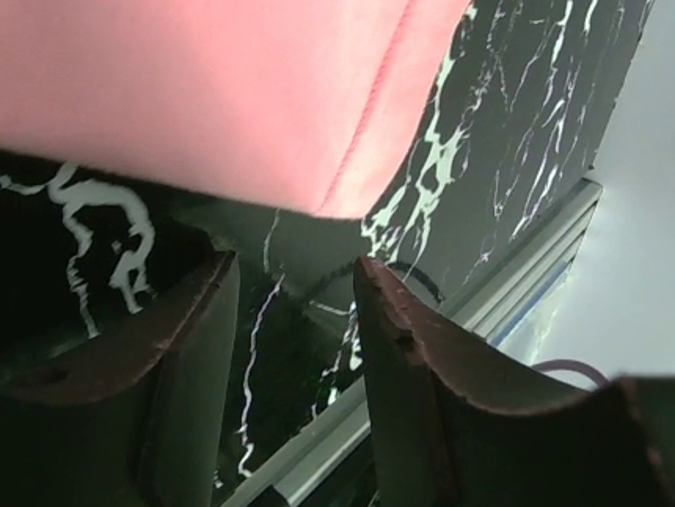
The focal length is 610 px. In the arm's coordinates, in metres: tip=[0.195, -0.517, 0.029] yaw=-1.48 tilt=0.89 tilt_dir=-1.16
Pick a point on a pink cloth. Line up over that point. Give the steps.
Pink cloth: pixel (201, 0)
Spot straight below the gripper: (247, 246)
Error right in the picture ≈ -0.012 m
Error up in the picture ≈ 0.067 m
Picture right, in the arm's axes = (cos(yaw), sin(yaw)) = (cos(-1.48), sin(-1.48)) = (0.091, -0.996)
Picture up, in the arm's axes = (-sin(yaw), cos(yaw)) = (0.996, 0.091)
Move = error right × picture right + error up × picture up = -0.012 × (0.091, -0.996) + 0.067 × (0.996, 0.091) = (0.066, 0.018) m
Goal = tip + move = (0.195, -0.517) + (0.066, 0.018) = (0.261, -0.499) m
Distance to move = √(0.066² + 0.018²) = 0.068 m
Already lined up (within 0.02 m)? 0.068 ≥ 0.02, so no
